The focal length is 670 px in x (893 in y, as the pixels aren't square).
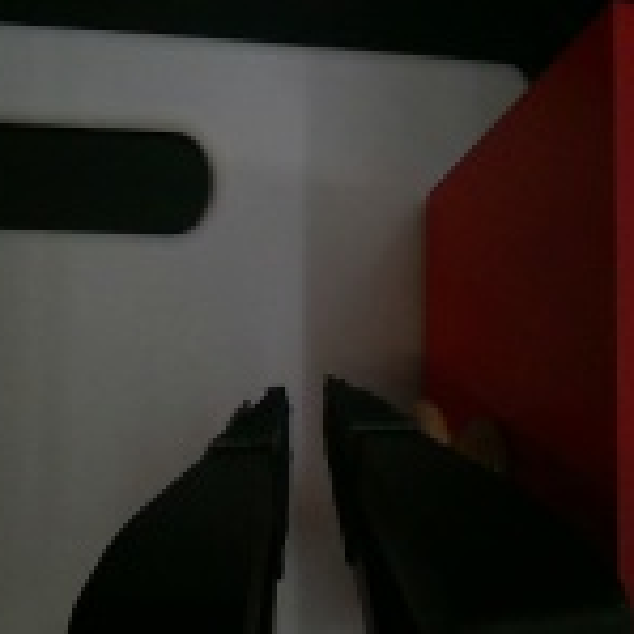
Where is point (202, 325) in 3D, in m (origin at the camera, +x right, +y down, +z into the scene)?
(-0.033, 0.002, 0.190)

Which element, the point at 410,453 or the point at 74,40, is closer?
the point at 410,453

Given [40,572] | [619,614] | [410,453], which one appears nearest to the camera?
[619,614]

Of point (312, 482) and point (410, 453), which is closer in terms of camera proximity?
point (410, 453)

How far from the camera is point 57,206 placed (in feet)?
0.605

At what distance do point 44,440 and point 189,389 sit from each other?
4.1cm

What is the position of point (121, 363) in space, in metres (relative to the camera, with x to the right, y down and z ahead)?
(-0.055, 0.010, 0.184)

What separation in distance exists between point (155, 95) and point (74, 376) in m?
0.065

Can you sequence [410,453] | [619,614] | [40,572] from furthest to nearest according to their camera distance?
[40,572] → [410,453] → [619,614]

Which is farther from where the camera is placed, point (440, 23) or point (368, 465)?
point (440, 23)

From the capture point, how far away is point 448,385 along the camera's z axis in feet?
0.584

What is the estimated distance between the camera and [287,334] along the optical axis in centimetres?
19.5

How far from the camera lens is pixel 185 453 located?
18.6cm

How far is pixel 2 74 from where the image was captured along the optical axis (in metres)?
0.184

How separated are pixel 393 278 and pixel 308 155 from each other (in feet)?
0.123

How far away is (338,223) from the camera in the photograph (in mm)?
200

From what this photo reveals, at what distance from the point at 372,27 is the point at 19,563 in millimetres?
156

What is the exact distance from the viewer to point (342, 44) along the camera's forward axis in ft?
0.673

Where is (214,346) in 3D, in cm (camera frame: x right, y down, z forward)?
(-2.9, 0.6, 19.0)

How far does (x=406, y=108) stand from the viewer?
208 mm

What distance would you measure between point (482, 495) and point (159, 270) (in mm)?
121

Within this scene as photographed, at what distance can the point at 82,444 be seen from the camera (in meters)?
0.180
